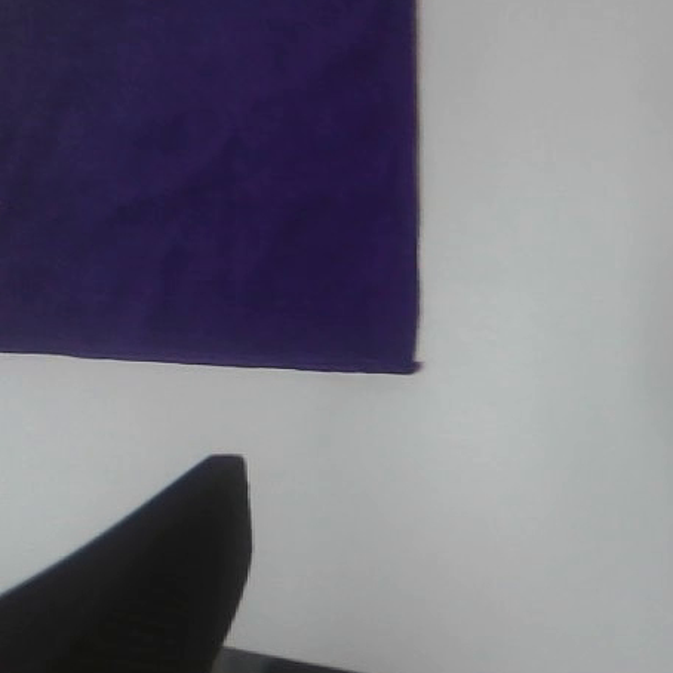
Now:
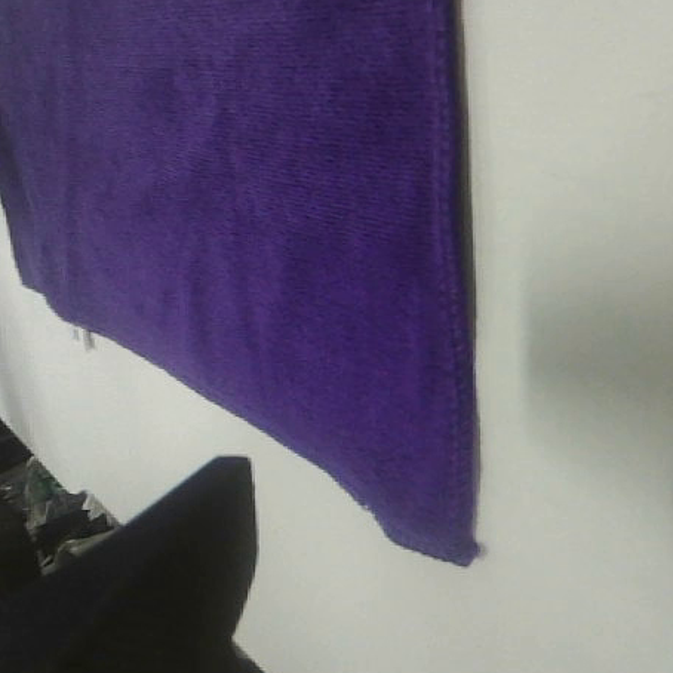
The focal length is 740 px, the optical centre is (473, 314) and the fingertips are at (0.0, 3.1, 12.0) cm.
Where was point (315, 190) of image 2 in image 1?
[311, 174]
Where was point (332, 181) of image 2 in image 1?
[326, 167]
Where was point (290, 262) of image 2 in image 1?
[281, 222]
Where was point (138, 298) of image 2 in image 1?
[77, 300]
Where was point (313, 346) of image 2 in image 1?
[293, 277]
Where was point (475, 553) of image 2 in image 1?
[416, 368]
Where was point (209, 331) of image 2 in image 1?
[175, 300]
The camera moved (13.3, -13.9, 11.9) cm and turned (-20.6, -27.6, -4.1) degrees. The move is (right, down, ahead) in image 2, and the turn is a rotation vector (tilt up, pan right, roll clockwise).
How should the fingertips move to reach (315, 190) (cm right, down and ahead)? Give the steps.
Match in image 1: (311, 174)
Lens distortion: small
Corrected for the turn = (311, 174) rotated by (20.6, 27.6, 4.1) degrees = (706, -146)
Parallax in x = 706 - 315 = 391 px
Pixels from centre = 706 - 473 = 233 px
Depth = (focal length * move right - pixels from centre * move ahead) / parallax = (740 * 13.3 - 233 * 11.9) / 391 = (9842 - 2772.7) / 391 = 7069.3 / 391 = 18.1 cm
Right of the camera = (x - centre x) * depth / focal length = (315 - 473) * 18.1 / 740 = -3.9 cm
Down from the camera = (y - centre y) * depth / focal length = (190 - 314) * 18.1 / 740 = -3.0 cm
From the fingertips = (right, down, depth) - fingertips = (-3.9, -3.0, 18.1) - (0.0, 3.1, 12.0) = (-3.9, -6.1, 6.1) cm
Between the fingers? no
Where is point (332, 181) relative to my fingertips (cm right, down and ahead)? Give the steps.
Match in image 1: (326, 167)
Lens distortion: small
Corrected for the turn = (326, 167) rotated by (20.6, 27.6, 4.1) degrees = (725, -158)
Parallax in x = 725 - 332 = 393 px
Pixels from centre = 725 - 473 = 252 px
Depth = (focal length * move right - pixels from centre * move ahead) / parallax = (740 * 13.3 - 252 * 11.9) / 393 = (9842 - 2998.8) / 393 = 6843.2 / 393 = 17.4 cm
Right of the camera = (x - centre x) * depth / focal length = (332 - 473) * 17.4 / 740 = -3.3 cm
Down from the camera = (y - centre y) * depth / focal length = (181 - 314) * 17.4 / 740 = -3.1 cm
From the fingertips = (right, down, depth) - fingertips = (-3.3, -3.1, 17.4) - (0.0, 3.1, 12.0) = (-3.3, -6.2, 5.4) cm
Between the fingers? no
